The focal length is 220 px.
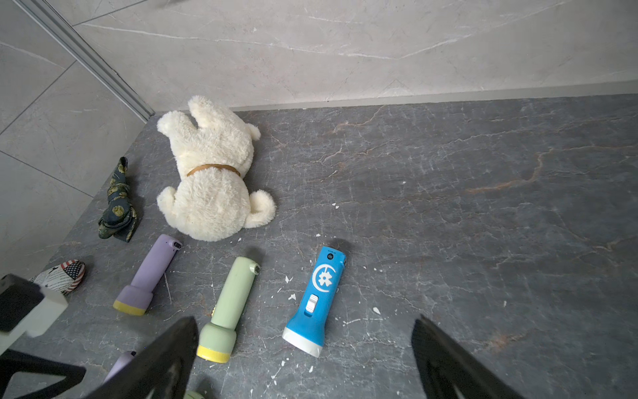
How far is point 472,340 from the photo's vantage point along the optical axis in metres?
0.234

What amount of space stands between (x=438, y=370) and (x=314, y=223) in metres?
0.278

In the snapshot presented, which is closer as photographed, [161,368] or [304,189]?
[161,368]

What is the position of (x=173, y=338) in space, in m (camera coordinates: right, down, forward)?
(-0.047, 0.046, 0.079)

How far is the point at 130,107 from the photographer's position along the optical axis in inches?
26.79

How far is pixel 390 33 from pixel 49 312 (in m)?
0.522

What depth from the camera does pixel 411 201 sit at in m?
0.320

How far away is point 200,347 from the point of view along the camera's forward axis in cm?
27.3

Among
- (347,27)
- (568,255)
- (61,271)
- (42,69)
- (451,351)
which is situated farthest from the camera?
(42,69)

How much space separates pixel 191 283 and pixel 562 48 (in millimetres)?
640

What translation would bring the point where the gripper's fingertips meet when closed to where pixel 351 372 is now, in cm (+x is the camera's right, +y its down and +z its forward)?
(5.0, 13.2, 15.7)

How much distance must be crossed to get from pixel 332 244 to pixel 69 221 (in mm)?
716

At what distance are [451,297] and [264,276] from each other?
24.3 cm

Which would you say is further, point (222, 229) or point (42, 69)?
point (42, 69)

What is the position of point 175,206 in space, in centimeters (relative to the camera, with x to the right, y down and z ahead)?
(-18.8, 0.9, 31.9)

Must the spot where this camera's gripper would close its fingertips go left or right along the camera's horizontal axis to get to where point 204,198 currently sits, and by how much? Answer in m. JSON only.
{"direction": "left", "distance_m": 0.147}

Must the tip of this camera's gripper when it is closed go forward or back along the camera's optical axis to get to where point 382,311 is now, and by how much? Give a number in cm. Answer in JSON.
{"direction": "forward", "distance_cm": 17.5}

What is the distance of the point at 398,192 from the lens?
13.10 inches

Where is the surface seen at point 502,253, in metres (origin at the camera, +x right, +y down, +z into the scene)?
(0.228, 0.059, 0.261)

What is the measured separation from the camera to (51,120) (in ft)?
1.777

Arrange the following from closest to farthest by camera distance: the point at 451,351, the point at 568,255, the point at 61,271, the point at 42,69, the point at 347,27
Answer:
the point at 451,351, the point at 568,255, the point at 347,27, the point at 61,271, the point at 42,69

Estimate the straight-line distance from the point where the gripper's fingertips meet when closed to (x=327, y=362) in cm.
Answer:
21.3

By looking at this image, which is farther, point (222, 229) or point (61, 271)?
point (61, 271)

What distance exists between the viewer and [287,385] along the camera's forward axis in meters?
0.265

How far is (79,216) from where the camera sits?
1.988 feet

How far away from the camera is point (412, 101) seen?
1.321 ft

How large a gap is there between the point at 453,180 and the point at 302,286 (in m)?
0.256
